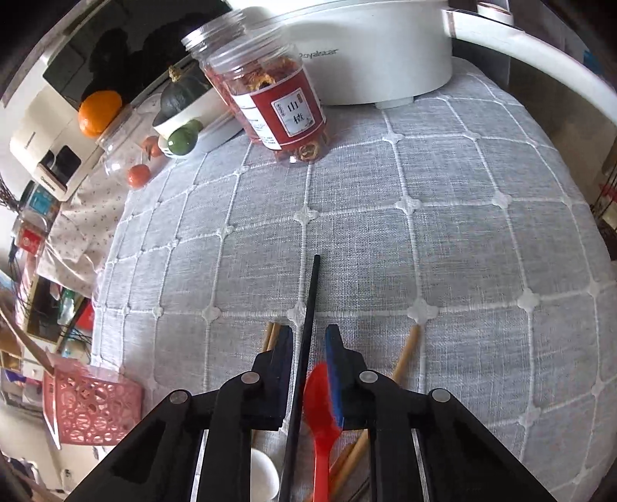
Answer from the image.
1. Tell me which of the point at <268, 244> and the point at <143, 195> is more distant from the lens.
point at <143, 195>
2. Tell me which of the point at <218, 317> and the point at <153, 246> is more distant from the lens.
point at <153, 246>
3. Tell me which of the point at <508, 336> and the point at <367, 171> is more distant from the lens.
point at <367, 171>
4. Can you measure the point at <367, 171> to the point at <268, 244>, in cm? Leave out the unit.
9.1
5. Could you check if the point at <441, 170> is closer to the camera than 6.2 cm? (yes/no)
No.
